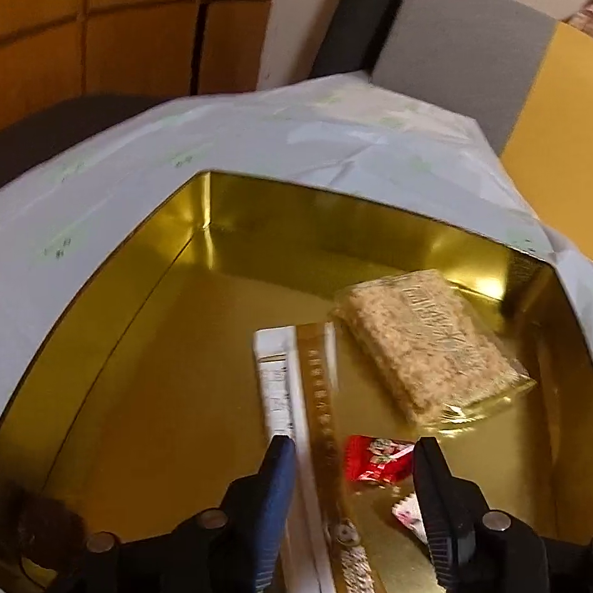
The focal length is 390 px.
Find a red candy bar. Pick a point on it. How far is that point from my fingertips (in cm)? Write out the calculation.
Where the fingertips would meet: pixel (351, 444), depth ≈ 13.1 cm
Red candy bar: pixel (371, 460), depth ≈ 17.1 cm
Ahead = object depth − fingertip depth = 17.1 − 13.1 = 4.0 cm
Right of the fingertips ≈ 0.9 cm
Down from the fingertips ≈ 1.8 cm
Total distance = √(ahead² + right² + down²) = √(4.0² + 0.9² + 1.8²) = 4.5 cm
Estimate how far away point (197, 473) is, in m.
0.17
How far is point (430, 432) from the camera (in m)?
0.20
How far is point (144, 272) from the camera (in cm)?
21.0
